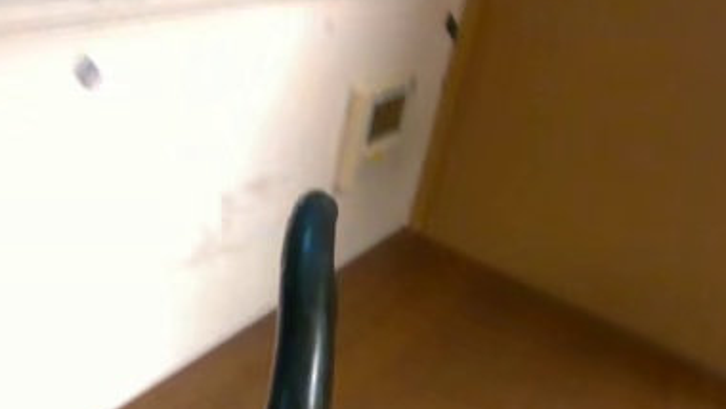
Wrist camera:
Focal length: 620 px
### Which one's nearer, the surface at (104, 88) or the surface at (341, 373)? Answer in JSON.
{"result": "surface at (104, 88)"}

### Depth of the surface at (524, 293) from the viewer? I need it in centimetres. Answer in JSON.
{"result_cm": 89.3}

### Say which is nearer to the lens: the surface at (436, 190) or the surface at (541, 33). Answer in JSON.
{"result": "surface at (541, 33)"}

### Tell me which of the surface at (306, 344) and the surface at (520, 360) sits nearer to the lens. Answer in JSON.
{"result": "surface at (306, 344)"}

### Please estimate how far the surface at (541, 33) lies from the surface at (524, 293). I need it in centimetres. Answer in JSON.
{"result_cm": 34.2}

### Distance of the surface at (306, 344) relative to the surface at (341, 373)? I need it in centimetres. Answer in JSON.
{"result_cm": 62.7}

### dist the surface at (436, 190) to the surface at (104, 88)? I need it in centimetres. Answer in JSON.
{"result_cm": 61.8}

